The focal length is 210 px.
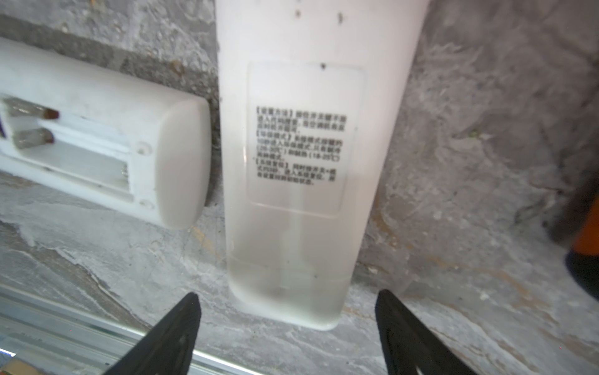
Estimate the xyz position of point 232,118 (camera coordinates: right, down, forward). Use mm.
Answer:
(-16, -19, 63)

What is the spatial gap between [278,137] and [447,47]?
0.06 metres

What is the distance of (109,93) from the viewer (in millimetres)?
67

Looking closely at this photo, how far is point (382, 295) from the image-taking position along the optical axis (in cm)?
9.1

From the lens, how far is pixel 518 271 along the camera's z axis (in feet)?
0.28

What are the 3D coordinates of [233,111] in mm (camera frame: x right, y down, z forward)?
(-16, -20, 62)

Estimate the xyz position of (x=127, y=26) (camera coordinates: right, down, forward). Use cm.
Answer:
(-5.6, -5.3, 7.4)

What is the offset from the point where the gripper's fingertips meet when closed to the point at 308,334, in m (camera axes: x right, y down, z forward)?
(0.014, 0.032, 0.028)

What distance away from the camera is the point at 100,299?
0.471 feet

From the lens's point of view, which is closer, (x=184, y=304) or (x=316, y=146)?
(x=316, y=146)

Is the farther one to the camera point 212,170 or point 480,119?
point 212,170

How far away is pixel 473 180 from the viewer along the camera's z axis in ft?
0.25

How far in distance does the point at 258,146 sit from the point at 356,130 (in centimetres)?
2.9

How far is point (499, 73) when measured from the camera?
0.205ft

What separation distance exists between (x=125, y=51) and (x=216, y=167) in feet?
0.17

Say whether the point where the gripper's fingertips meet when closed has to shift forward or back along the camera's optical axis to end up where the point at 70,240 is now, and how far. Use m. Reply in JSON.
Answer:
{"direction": "forward", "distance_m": 0.030}

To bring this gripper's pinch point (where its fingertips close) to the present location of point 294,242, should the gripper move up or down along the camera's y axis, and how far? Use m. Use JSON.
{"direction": "up", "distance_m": 0.031}

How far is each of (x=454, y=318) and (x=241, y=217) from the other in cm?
11.2

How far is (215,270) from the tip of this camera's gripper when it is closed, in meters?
0.04

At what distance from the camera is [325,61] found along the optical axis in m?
0.05

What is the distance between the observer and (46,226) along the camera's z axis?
123mm

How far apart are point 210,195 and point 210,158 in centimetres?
2.0

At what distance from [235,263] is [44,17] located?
0.11 meters

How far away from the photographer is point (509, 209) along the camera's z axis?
77mm

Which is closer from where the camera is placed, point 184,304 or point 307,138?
point 307,138
